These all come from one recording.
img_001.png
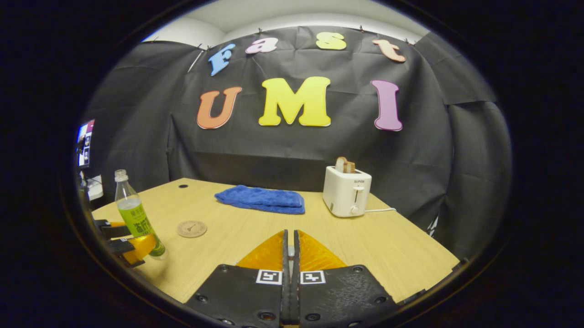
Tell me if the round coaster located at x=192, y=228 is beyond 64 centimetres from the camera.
No

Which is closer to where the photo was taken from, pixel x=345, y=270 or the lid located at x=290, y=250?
Pixel x=345, y=270

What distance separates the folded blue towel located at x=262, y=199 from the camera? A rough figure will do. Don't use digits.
Fifty-three centimetres

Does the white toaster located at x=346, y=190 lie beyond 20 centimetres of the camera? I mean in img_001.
Yes

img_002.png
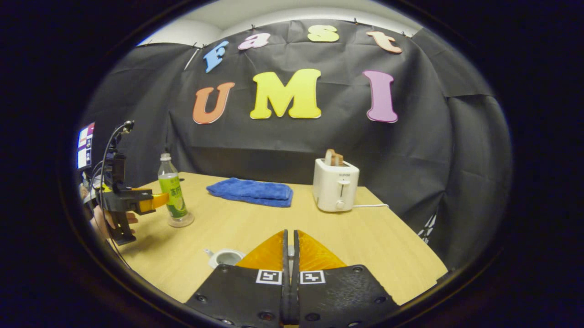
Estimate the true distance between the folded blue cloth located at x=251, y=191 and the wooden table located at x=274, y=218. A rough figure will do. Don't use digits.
Nineteen centimetres

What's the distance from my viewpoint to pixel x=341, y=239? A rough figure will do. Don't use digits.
Thirty-one centimetres

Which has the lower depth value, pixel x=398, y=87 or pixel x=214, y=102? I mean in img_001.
Pixel x=398, y=87

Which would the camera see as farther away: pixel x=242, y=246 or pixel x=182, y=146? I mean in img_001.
Pixel x=182, y=146

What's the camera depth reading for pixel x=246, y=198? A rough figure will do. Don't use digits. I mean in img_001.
Fifty-four centimetres

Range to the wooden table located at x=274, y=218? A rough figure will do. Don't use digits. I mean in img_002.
Forty-one centimetres

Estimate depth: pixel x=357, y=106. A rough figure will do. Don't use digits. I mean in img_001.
Fifty-seven centimetres

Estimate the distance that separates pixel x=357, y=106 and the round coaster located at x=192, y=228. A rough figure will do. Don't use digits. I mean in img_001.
Eighty-two centimetres

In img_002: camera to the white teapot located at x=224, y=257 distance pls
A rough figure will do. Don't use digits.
Eighteen centimetres

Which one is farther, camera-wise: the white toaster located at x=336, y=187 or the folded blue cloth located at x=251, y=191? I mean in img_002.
The folded blue cloth

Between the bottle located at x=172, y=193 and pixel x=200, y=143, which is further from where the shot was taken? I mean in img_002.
Pixel x=200, y=143

